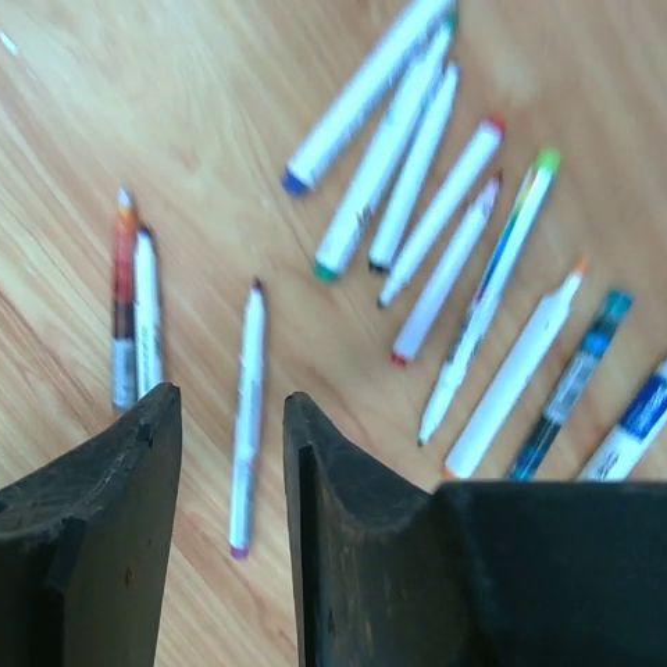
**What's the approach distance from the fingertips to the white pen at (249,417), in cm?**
That'd be 5.9 cm.

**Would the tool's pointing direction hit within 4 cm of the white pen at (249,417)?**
No

